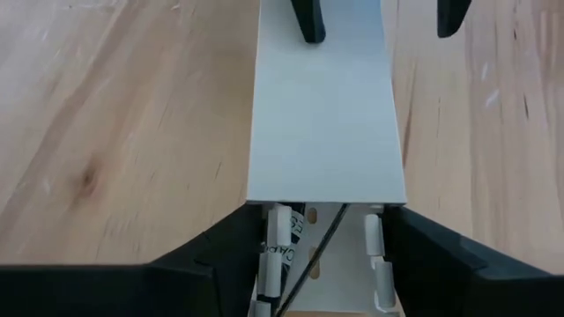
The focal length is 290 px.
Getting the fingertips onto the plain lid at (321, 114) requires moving 0.3 cm right, 3.6 cm up and 0.4 cm forward.
